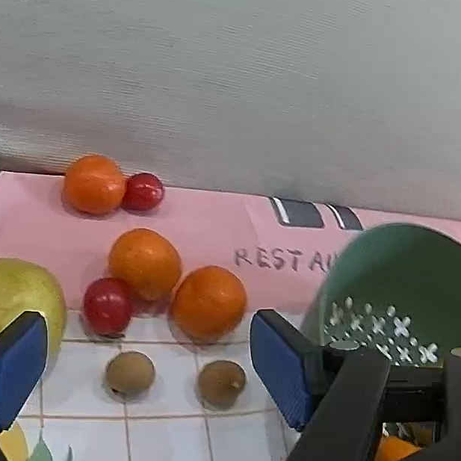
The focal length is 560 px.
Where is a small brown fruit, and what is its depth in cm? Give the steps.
Location: (221, 380)
Edge pixels: (197, 384), (245, 384)
Apparent span = 245 - 197 = 48 px
Physical span ≈ 2.9 cm
Depth = focal length × physical span / apparent span = 560 × 2.9 / 48 = 33.8 cm
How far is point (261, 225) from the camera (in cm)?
43.8
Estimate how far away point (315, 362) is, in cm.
10.6
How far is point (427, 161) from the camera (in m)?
0.492
